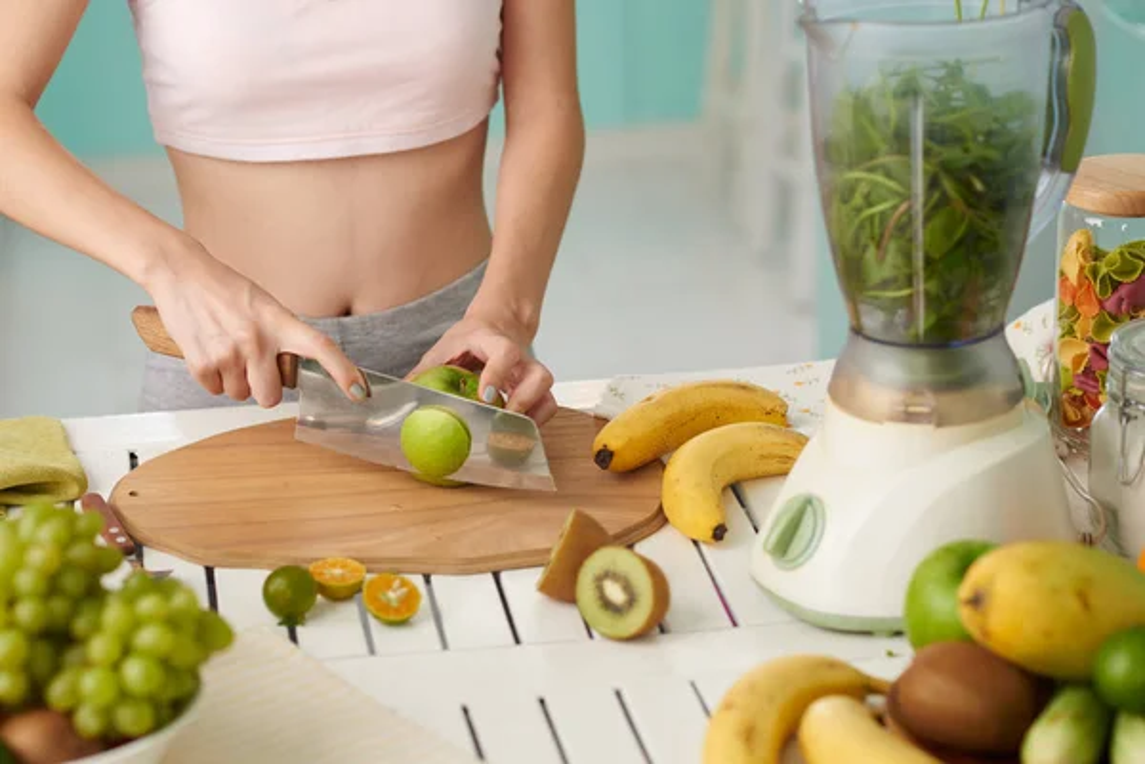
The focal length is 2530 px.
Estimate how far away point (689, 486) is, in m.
1.64
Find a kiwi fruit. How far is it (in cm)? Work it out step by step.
Position in the image: (966, 700)
Edges: (892, 688), (1040, 709)
Size in pixels = sqrt((1040 - 892)^2 + (709 - 688)^2) = 149 px
Physical size: about 7.7 cm
Depth = focal length * physical size / size in pixels = 2530 * 7.7 / 149 = 130.7 cm
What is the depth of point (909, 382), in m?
1.46
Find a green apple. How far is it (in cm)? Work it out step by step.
Position in the image: (939, 593)
Edges: (916, 648), (962, 539)
Size in pixels = sqrt((962 - 916)^2 + (648 - 539)^2) = 118 px
Physical size: about 6.3 cm
Depth = focal length * physical size / size in pixels = 2530 * 6.3 / 118 = 135.1 cm
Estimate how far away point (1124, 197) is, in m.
1.69
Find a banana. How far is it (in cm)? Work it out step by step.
Position in the image: (680, 421)
Edges: (592, 447), (773, 392)
Size in pixels = sqrt((773 - 592)^2 + (447 - 392)^2) = 189 px
Physical size: about 12.9 cm
Depth = focal length * physical size / size in pixels = 2530 * 12.9 / 189 = 172.7 cm
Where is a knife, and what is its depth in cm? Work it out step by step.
Position in the image: (384, 417)
Edges: (140, 337), (548, 466)
Size in pixels = sqrt((548 - 140)^2 + (466 - 337)^2) = 428 px
Physical size: about 29.0 cm
Depth = focal length * physical size / size in pixels = 2530 * 29.0 / 428 = 171.4 cm
